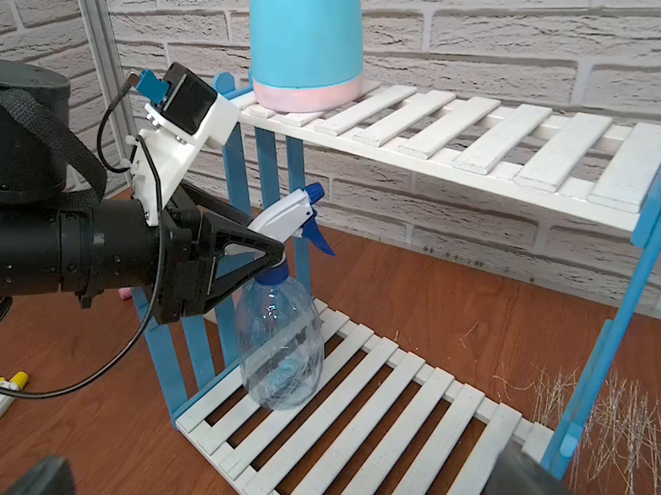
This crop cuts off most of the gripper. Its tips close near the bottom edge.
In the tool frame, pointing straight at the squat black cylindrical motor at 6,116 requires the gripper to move up.
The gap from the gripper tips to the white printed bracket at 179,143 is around 8.9 inches.
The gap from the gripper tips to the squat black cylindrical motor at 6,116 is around 8.5 inches.
